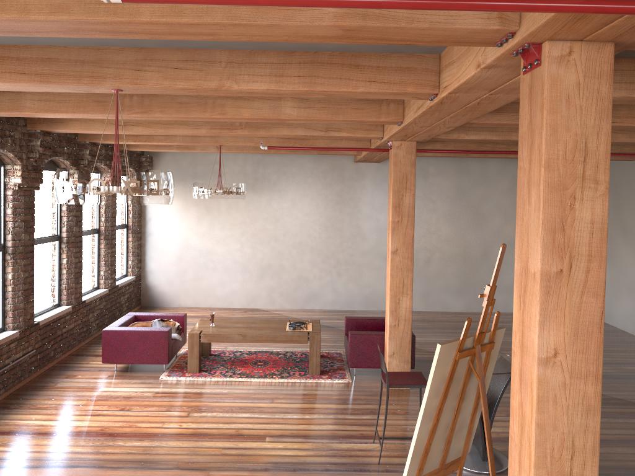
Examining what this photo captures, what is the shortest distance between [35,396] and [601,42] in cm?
668

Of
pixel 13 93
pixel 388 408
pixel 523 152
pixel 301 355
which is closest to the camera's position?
pixel 523 152

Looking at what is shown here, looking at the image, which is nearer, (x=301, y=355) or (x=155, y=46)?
(x=155, y=46)

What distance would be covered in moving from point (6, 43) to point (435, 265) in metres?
9.29

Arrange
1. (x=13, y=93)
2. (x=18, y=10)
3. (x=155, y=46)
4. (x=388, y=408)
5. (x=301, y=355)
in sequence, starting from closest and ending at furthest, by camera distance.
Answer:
(x=18, y=10) < (x=155, y=46) < (x=13, y=93) < (x=388, y=408) < (x=301, y=355)

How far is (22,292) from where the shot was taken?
22.1 feet

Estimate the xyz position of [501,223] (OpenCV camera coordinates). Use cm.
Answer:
(384, 23, 1147)

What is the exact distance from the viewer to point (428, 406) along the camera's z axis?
10.7 feet

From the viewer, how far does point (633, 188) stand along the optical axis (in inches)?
391

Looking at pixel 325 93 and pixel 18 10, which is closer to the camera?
pixel 18 10

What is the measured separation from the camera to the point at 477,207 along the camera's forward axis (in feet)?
37.6

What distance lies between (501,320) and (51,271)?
812 centimetres

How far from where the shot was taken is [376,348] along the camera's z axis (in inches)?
281

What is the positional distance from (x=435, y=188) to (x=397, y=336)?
5272 mm

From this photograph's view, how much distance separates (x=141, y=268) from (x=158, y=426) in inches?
245

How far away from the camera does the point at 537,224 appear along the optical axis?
93.7 inches

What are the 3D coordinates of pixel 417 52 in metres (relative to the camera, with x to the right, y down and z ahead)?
(0.68, -1.09, 3.76)

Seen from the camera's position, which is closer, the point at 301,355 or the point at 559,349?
the point at 559,349

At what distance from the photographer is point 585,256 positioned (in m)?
2.36

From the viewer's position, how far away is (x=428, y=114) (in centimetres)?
454

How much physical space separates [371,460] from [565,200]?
355 cm

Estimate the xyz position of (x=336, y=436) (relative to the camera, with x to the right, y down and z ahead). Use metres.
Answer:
(0.19, 2.23, 5.47)

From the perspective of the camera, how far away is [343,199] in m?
11.4
